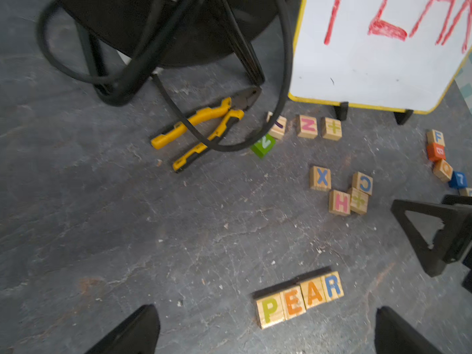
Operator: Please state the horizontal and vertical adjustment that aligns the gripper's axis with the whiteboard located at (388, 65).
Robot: 20.1 cm to the right, 9.9 cm up
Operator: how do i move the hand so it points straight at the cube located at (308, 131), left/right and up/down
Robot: 7.0 cm to the right, 1.1 cm up
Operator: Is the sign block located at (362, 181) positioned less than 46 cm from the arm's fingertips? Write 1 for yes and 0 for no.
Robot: 1
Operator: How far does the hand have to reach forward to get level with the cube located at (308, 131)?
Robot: about 29.2 cm
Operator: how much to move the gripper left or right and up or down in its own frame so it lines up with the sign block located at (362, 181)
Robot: 15.7 cm to the right, 5.8 cm down
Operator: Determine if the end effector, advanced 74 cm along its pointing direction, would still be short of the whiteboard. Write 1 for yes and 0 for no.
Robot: 0
